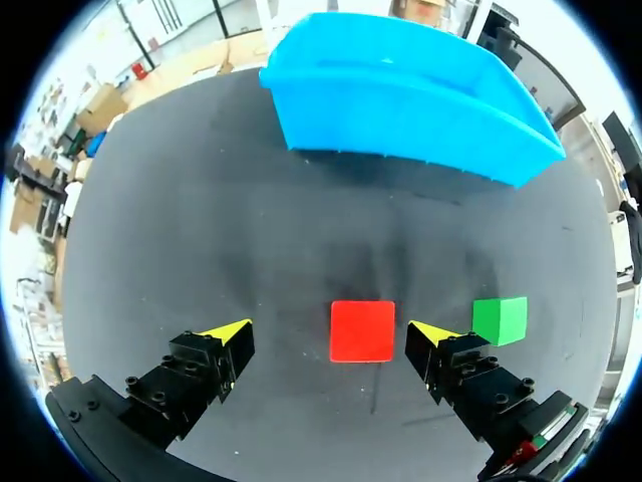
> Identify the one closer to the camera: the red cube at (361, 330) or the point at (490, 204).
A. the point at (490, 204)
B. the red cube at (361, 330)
B
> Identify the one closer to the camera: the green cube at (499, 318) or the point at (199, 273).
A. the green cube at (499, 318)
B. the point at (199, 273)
A
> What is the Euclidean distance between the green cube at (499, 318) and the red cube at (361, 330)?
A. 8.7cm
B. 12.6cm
A
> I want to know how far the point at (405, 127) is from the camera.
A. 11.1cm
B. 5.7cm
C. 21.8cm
A
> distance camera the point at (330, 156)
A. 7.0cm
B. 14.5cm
B
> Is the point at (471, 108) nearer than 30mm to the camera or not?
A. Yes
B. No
B
